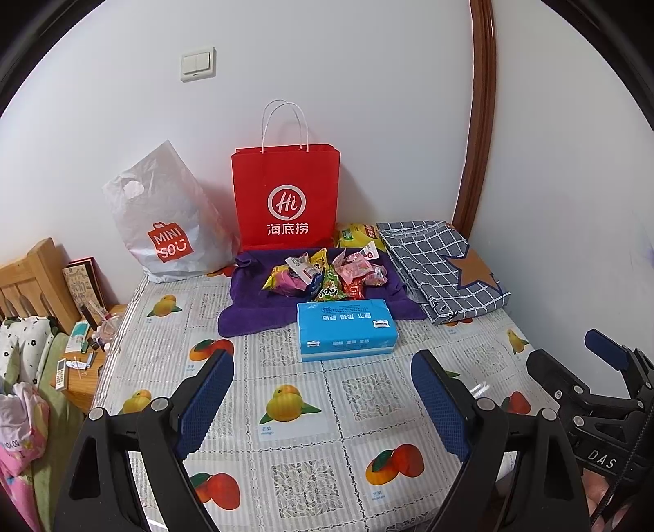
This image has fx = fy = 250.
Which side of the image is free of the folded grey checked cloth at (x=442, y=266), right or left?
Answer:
left
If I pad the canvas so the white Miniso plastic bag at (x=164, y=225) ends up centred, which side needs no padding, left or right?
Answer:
right
